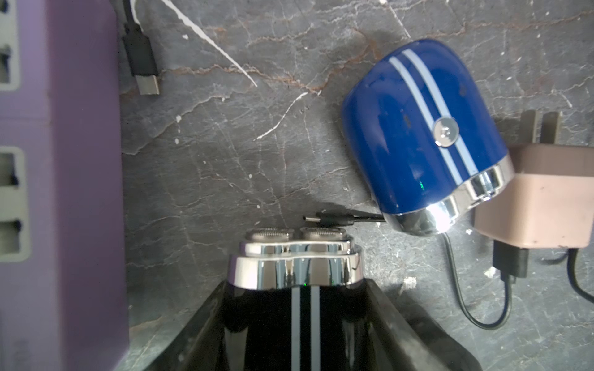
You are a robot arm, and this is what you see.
Distance from the claw tips to the blue shaver at (x=428, y=146) is estimated at 81 millimeters.
Distance from the claw tips to the purple power strip at (x=62, y=289) is estimated at 84 millimeters.
